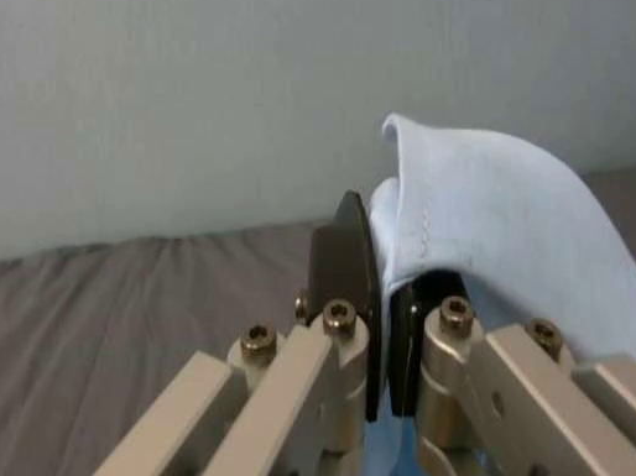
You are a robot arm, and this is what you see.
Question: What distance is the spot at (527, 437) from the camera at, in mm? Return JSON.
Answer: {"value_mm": 67}

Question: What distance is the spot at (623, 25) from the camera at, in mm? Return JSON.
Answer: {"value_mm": 475}

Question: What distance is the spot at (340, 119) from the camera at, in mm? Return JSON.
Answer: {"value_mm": 565}

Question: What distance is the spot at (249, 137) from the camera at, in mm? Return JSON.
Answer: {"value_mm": 589}

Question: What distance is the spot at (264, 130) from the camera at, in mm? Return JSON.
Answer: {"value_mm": 581}

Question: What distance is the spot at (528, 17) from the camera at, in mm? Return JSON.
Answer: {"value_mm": 475}

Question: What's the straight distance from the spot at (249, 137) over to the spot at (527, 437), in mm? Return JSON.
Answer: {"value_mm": 556}

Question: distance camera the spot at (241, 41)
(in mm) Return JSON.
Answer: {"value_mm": 511}

